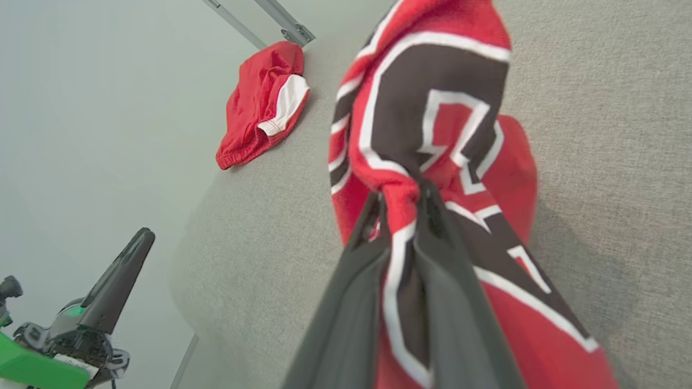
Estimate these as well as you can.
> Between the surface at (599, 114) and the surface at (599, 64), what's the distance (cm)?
4.9
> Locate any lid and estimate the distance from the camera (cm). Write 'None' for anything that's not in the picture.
None
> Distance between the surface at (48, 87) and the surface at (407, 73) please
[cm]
99.4
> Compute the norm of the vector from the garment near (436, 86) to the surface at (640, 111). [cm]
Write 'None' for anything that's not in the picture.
22.3
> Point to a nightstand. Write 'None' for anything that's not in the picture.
None
